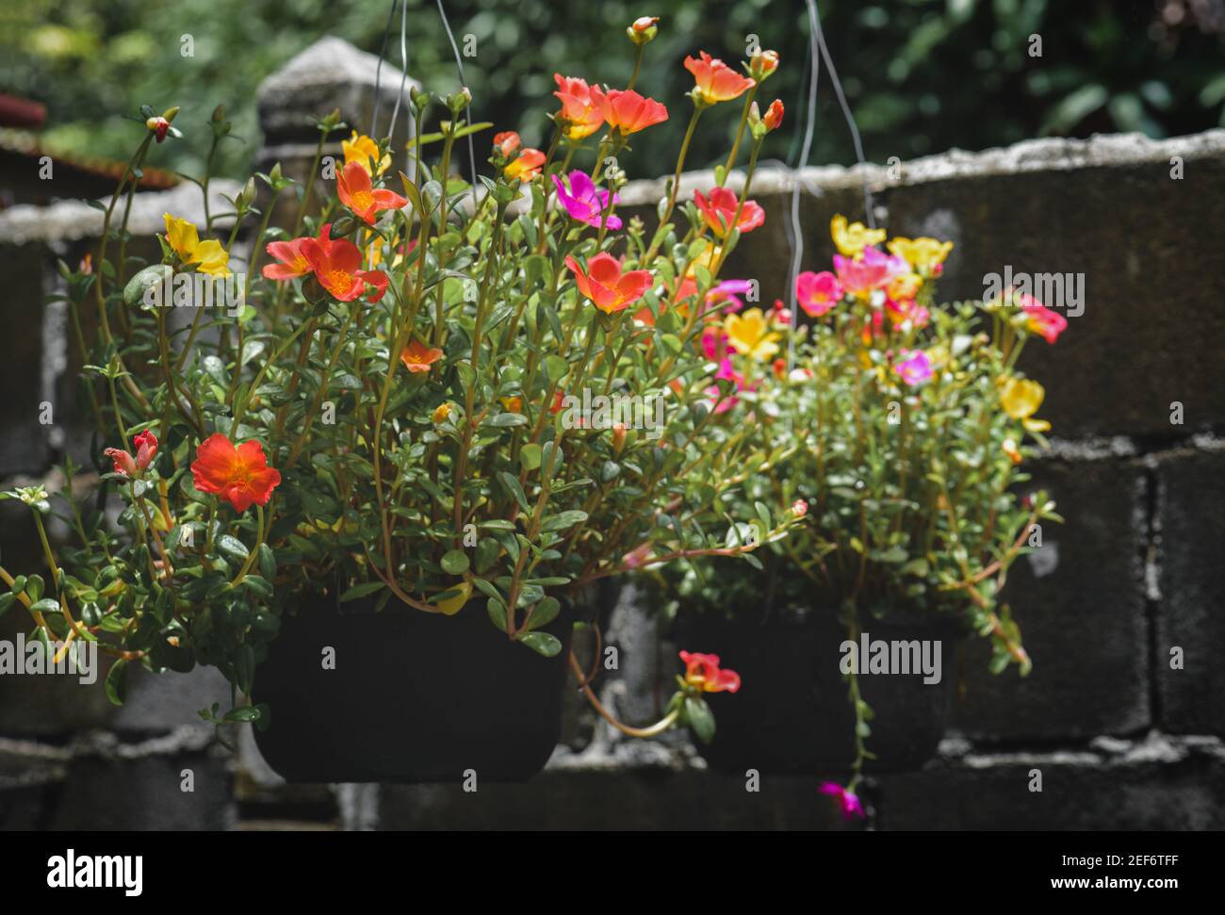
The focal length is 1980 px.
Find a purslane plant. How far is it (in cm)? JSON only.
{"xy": [887, 446], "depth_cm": 114.0}
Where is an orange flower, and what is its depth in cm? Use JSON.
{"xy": [234, 472], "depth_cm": 88.2}
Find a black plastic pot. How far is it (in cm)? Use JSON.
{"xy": [408, 697], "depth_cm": 95.5}
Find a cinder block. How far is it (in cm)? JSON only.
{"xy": [1070, 619], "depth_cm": 136.5}
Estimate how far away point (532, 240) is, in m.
0.960
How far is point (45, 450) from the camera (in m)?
1.582
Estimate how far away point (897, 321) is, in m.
1.141
